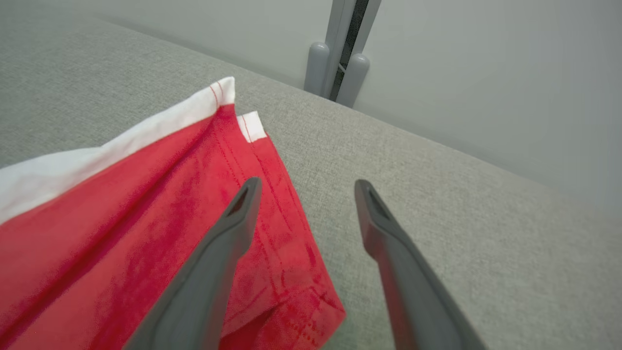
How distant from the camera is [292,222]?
0.146 metres

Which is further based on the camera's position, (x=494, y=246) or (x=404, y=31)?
(x=404, y=31)

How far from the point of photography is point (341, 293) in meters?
0.131

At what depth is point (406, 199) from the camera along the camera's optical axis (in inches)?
6.78

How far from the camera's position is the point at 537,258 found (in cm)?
16.7

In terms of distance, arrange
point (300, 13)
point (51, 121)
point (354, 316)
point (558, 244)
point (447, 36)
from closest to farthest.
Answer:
point (354, 316) < point (51, 121) < point (558, 244) < point (447, 36) < point (300, 13)

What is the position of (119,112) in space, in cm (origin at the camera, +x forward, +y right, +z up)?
(16.6, -13.5, 4.3)

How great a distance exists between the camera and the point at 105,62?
0.191m

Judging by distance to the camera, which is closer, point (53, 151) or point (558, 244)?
point (53, 151)

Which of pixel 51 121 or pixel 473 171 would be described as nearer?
pixel 51 121

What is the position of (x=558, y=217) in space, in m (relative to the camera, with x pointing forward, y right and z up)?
(0.197, 0.216, -0.040)

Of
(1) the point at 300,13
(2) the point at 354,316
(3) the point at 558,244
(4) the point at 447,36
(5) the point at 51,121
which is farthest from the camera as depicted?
(1) the point at 300,13

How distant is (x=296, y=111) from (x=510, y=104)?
416 mm

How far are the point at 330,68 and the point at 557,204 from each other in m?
0.392

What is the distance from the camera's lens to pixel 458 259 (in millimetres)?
155

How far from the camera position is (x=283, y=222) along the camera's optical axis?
0.146m

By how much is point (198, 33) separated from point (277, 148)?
45.4 cm

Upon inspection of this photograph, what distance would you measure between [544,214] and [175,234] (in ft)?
0.927

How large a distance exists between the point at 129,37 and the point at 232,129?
150mm

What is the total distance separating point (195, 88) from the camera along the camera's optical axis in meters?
0.195

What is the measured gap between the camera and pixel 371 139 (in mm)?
202

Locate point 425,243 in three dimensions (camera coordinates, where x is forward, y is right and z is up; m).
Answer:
(0.157, 0.077, -0.047)
